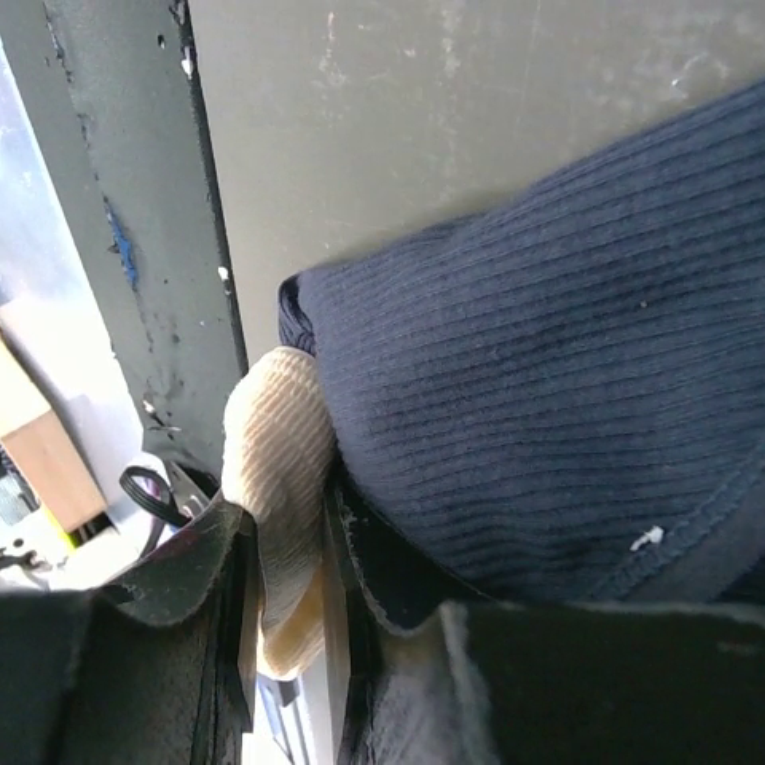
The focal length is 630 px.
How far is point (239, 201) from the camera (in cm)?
14.8
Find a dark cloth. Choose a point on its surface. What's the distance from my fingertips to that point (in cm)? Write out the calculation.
Where the fingertips would meet: at (296, 472), depth ≈ 14.9 cm
Dark cloth: at (569, 365), depth ≈ 8.1 cm
Forward = object depth − fingertip depth = 8.1 − 14.9 = -6.8 cm
Right of the fingertips ≈ 3.7 cm
Down from the fingertips ≈ -2.3 cm
Distance = √(forward² + right² + down²) = √((-6.8)² + 3.7² + (-2.3)²) = 8.1 cm
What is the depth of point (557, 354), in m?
0.081
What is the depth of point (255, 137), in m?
0.129
